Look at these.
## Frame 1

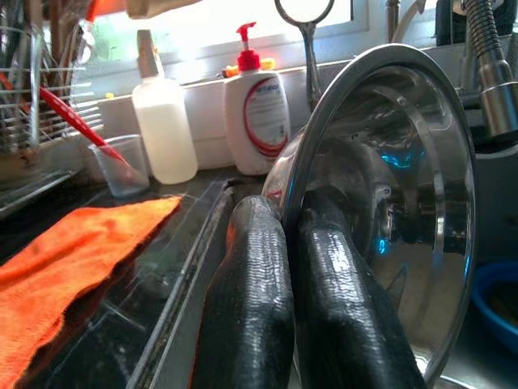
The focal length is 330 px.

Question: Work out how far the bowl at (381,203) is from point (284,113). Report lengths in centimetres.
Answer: 28 centimeters

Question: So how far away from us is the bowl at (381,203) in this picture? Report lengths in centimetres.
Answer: 18 centimeters

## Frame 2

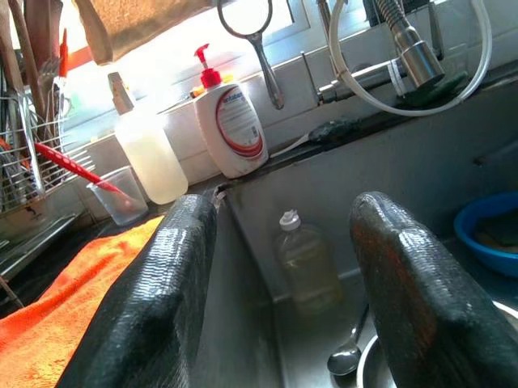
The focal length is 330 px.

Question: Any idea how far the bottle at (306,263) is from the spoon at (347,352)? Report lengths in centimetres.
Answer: 13 centimeters

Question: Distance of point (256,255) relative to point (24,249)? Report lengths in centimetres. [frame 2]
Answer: 32 centimeters

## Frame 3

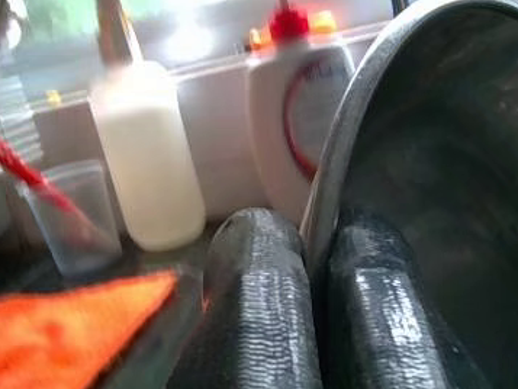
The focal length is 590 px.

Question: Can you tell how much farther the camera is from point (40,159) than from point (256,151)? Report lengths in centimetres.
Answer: 9 centimeters

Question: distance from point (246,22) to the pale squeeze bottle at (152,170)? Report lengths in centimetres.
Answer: 18 centimeters

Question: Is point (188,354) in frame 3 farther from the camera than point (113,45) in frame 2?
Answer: No

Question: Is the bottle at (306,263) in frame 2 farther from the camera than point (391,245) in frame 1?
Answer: Yes

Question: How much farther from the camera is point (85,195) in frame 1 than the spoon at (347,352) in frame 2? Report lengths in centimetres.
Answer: 7 centimeters

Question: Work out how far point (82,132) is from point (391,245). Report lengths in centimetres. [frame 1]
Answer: 38 centimeters

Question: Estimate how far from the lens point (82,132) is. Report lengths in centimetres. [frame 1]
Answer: 40 centimeters

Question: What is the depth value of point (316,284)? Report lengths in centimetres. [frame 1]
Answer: 6 centimeters

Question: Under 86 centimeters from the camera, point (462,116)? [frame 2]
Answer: Yes

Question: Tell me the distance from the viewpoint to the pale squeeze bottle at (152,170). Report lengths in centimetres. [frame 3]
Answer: 46 centimeters

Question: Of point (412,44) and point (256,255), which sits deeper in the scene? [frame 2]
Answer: Point (256,255)

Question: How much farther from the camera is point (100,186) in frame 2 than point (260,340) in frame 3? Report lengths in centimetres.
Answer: 39 centimeters

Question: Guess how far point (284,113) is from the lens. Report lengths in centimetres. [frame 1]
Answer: 43 centimeters

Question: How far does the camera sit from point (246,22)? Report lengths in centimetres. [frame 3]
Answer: 54 centimeters

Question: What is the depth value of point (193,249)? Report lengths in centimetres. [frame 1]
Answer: 29 centimeters

